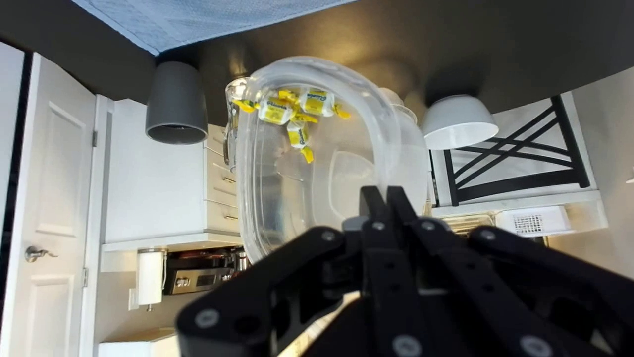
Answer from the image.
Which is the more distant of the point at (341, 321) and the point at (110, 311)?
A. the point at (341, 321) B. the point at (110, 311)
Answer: B.
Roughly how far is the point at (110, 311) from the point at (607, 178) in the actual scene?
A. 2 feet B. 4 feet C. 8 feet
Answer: C.
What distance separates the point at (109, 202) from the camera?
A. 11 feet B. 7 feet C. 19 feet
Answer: B.
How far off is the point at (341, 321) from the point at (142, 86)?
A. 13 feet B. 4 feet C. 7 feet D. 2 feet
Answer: D.
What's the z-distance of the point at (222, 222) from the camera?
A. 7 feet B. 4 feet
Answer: A.
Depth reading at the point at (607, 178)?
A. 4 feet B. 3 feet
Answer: A.
